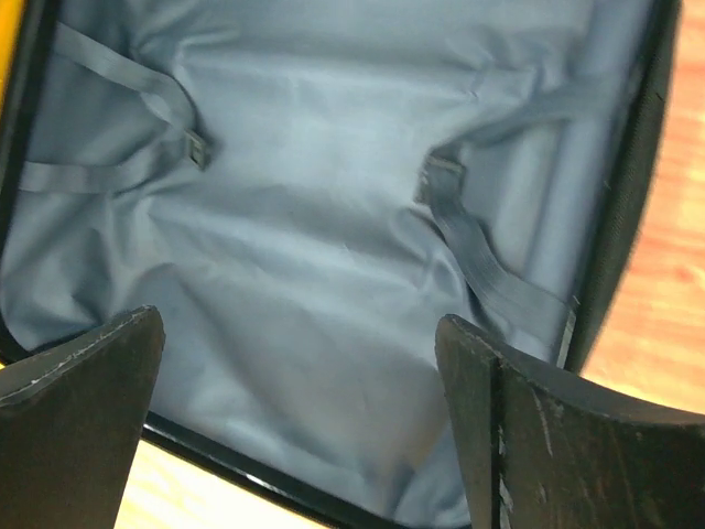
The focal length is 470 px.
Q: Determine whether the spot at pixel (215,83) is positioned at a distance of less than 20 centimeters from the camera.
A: no
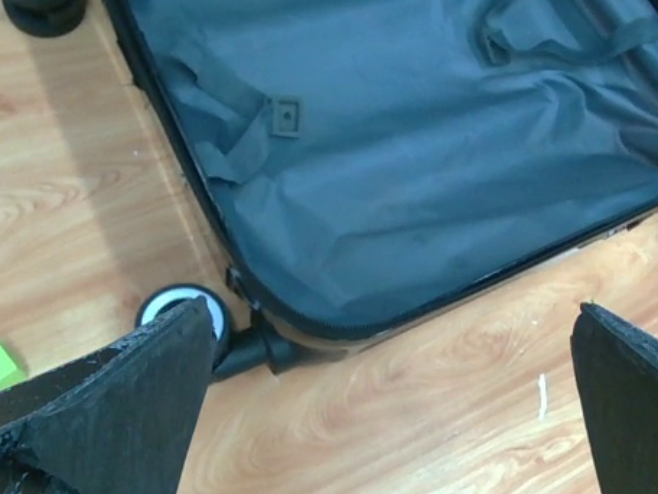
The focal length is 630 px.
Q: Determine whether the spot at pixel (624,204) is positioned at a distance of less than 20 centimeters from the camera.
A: no
